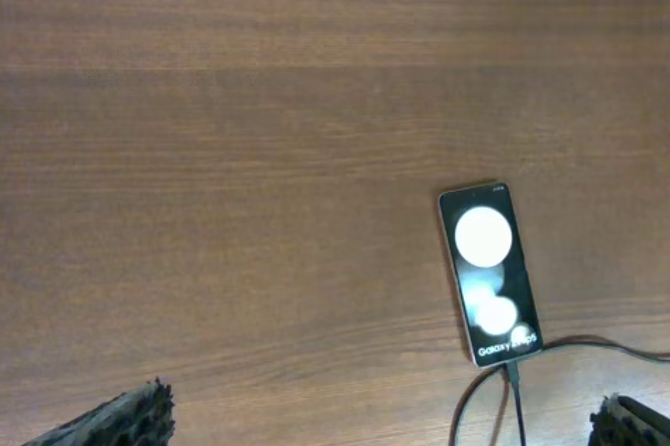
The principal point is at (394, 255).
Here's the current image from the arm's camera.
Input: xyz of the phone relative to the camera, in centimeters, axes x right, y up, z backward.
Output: (7.6, 4.5, -42.8)
